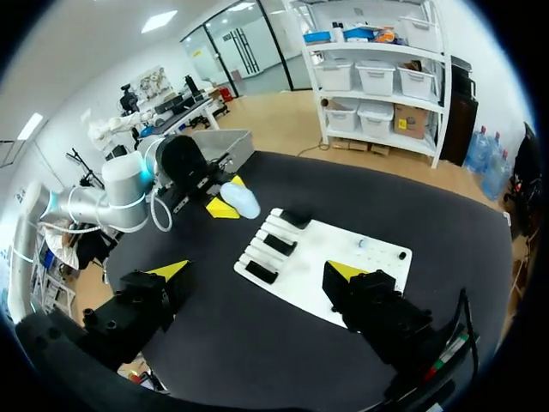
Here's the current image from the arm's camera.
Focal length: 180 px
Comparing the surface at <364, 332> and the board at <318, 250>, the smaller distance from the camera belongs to the surface at <364, 332>.
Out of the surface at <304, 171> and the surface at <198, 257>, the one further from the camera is the surface at <304, 171>.
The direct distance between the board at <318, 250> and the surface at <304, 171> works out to 22.3 cm.
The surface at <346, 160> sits 149.6 cm from the camera.
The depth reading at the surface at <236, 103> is 375.0 cm.
